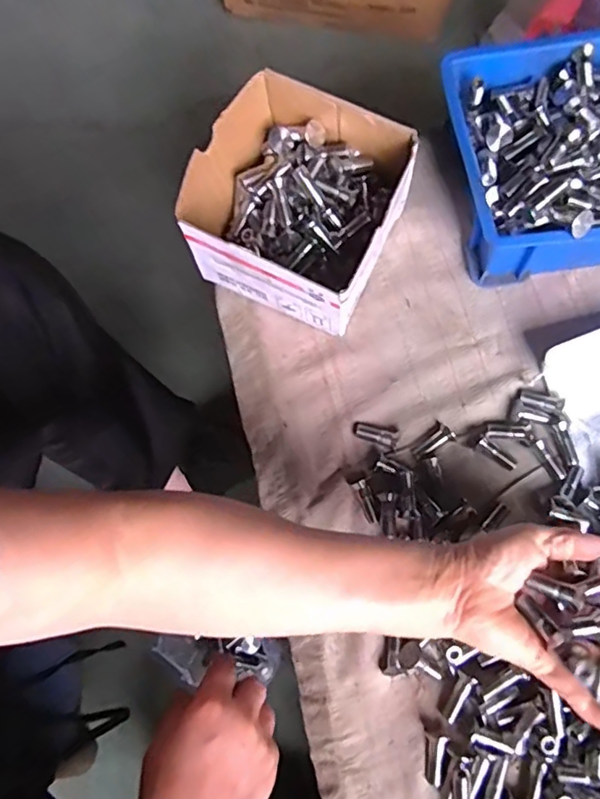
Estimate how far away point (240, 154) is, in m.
0.41
